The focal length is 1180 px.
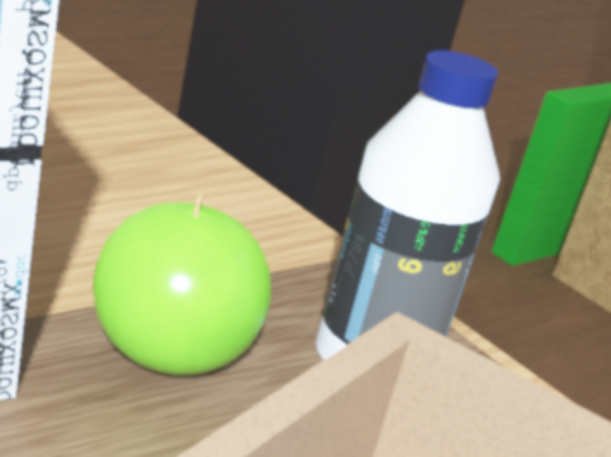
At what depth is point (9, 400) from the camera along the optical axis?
0.471 m

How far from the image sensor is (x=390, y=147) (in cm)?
50.5

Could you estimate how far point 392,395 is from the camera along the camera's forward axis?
44.6 cm

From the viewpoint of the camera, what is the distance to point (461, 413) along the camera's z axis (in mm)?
431

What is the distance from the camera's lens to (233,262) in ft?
1.586

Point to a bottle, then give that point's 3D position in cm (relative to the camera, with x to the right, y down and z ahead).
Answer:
[416, 207], at (4.6, -0.8, 50.0)
